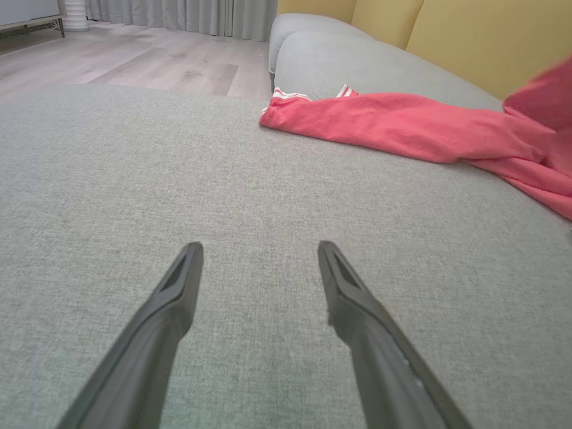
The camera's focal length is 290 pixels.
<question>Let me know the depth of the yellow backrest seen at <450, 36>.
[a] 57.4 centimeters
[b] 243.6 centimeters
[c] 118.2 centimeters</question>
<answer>c</answer>
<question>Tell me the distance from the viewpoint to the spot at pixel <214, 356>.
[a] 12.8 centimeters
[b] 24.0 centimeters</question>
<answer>a</answer>
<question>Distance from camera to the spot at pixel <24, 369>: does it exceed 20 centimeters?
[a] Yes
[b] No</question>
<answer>b</answer>
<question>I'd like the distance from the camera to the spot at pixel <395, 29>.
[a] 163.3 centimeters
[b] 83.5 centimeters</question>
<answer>a</answer>
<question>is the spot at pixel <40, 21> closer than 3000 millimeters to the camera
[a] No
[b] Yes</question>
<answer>b</answer>
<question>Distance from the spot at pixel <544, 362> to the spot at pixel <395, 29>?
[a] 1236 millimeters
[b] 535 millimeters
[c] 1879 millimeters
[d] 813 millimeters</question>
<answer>c</answer>
